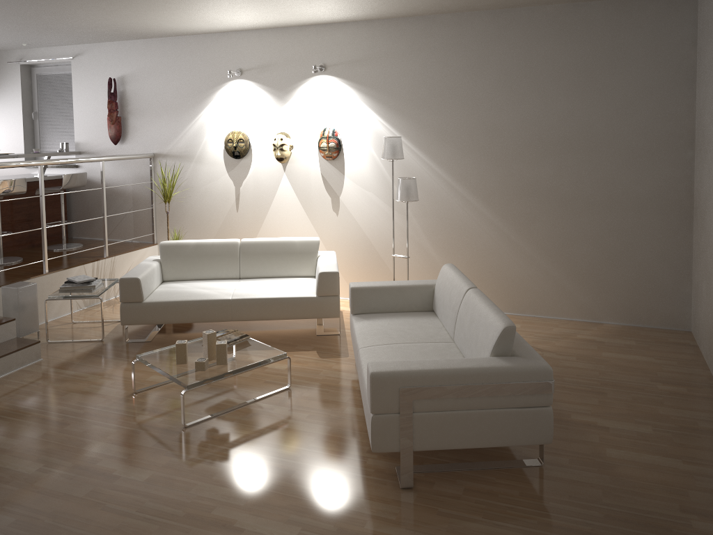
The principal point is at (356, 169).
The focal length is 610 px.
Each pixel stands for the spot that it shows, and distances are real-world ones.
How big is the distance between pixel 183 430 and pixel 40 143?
555cm

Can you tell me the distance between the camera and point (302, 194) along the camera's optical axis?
20.9ft

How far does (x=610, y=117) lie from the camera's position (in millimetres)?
5241

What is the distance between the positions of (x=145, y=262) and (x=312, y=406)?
234 cm

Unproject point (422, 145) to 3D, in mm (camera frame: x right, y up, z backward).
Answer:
(639, 237, -5856)

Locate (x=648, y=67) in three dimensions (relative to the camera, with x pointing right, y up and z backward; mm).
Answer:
(2448, 854, -5110)

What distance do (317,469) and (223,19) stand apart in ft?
13.7

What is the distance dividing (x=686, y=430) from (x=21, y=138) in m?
7.71

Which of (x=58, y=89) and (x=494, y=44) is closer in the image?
(x=494, y=44)

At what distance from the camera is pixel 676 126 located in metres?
5.06

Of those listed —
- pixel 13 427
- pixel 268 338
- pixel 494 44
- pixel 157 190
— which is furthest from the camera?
pixel 157 190

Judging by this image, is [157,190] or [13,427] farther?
[157,190]

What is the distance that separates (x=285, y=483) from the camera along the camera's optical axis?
300 cm

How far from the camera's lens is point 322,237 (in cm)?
630

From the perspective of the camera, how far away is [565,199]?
5420 millimetres

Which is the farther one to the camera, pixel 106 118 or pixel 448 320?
pixel 106 118

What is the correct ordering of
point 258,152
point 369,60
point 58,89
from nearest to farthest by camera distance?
1. point 369,60
2. point 258,152
3. point 58,89

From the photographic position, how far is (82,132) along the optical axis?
737cm

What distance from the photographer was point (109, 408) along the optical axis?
12.6 ft

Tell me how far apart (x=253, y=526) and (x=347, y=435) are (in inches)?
34.8

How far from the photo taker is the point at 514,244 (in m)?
5.61

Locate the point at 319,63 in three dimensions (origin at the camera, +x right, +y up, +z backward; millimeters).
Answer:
(-378, 1085, -6191)

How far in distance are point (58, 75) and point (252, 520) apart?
256 inches
